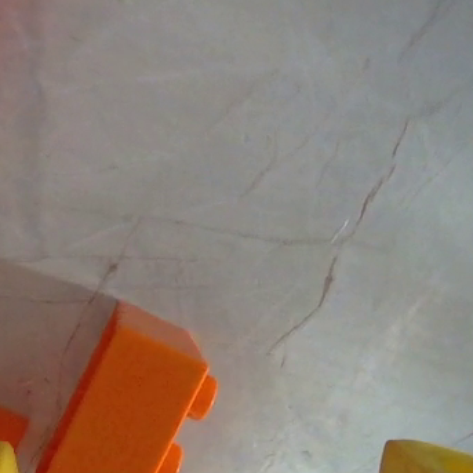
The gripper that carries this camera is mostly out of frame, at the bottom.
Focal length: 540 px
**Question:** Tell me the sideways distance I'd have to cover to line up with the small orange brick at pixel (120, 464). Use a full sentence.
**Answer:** The sideways correction needed to align the end effector with the small orange brick at pixel (120, 464) is 1.5 centimeters left.

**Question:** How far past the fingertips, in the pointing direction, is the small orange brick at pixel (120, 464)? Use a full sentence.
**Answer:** Projected onto the approach axis, the distance from the fingertips to the small orange brick at pixel (120, 464) comes to 0.8 centimeters.

